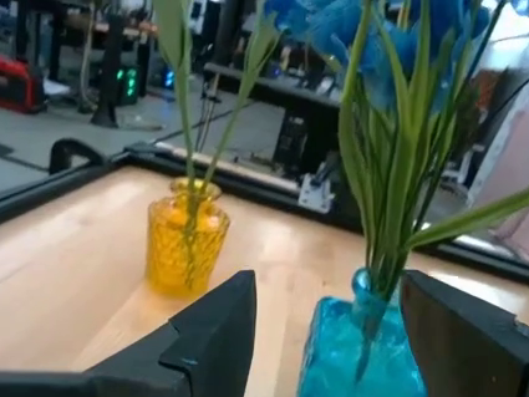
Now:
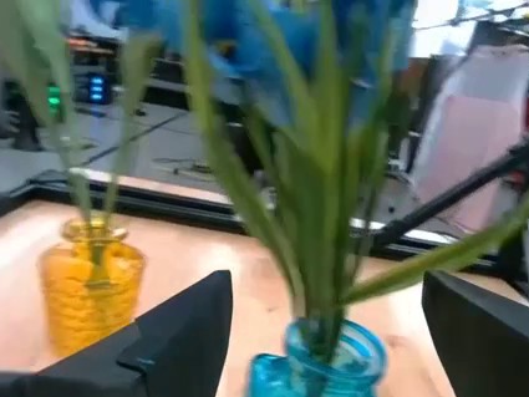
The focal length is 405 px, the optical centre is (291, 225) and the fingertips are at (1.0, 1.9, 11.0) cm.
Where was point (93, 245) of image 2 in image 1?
[192, 200]
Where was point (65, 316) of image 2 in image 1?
[163, 256]
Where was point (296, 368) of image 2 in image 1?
[359, 303]
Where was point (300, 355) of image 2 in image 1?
[364, 292]
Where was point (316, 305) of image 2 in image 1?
[384, 251]
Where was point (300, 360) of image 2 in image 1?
[363, 295]
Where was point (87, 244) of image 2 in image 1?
[187, 199]
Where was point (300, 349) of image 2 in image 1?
[364, 287]
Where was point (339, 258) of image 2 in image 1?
[409, 211]
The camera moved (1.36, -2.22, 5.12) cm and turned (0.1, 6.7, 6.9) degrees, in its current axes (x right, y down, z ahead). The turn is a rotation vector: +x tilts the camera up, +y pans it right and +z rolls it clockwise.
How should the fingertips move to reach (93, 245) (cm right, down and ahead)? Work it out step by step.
Same point in image 1: (192, 200)
Lens distortion: small
Without the rotation = (192, 200) rotated by (-0.1, -6.7, -6.9) degrees = (138, 215)
Disparity in x = 138 - 93 = 45 px
Pixels from centre = 138 - 291 = -153 px
Depth = (focal length * move right - pixels from centre * move ahead) / disparity = (405 * 1.36 - (-153) * 5.12) / 45 = (550.8 - (-783.36)) / 45 = 1334.16 / 45 = 29.6 cm
Right of the camera = (x - centre x) * depth / focal length = (93 - 291) * 29.6 / 405 = -14.5 cm
Down from the camera = (y - centre y) * depth / focal length = (245 - 225) * 29.6 / 405 = 1.5 cm
From the fingertips = (right, down, depth) - fingertips = (-14.5, 1.5, 29.6) - (1.0, 1.9, 11.0) = (-15.5, -0.4, 18.6) cm
If I closed now, would that point be between the fingertips? no
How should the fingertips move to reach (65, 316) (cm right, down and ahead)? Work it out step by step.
Same point in image 1: (163, 256)
Lens distortion: small
Without the rotation = (163, 256) rotated by (-0.1, -6.7, -6.9) degrees = (114, 277)
Disparity in x = 114 - 65 = 49 px
Pixels from centre = 114 - 291 = -177 px
Depth = (focal length * move right - pixels from centre * move ahead) / disparity = (405 * 1.36 - (-177) * 5.12) / 49 = (550.8 - (-906.24)) / 49 = 1457.04 / 49 = 29.7 cm
Right of the camera ~ -16.8 cm
Down from the camera ~ 6.8 cm
From the fingertips = (right, down, depth) - fingertips = (-16.8, 6.8, 29.7) - (1.0, 1.9, 11.0) = (-17.8, 4.9, 18.7) cm
If I closed now, would that point be between the fingertips? no
